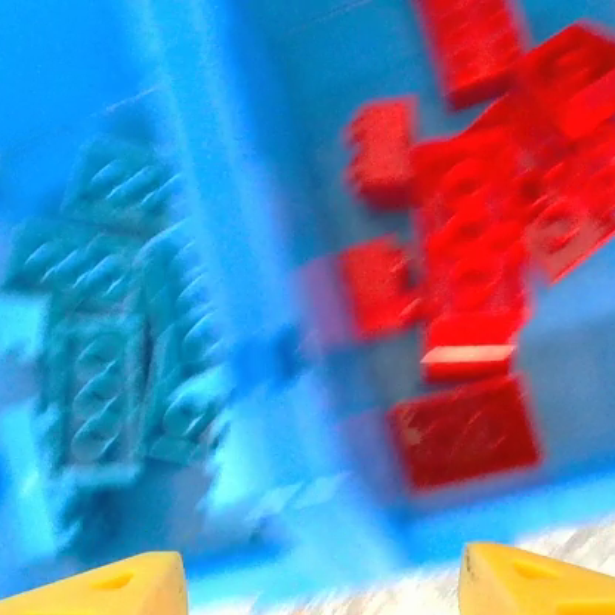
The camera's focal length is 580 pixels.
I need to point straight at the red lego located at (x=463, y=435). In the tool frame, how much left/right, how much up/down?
Right: 5.1 centimeters / down: 3.9 centimeters

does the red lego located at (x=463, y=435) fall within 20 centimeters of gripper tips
Yes

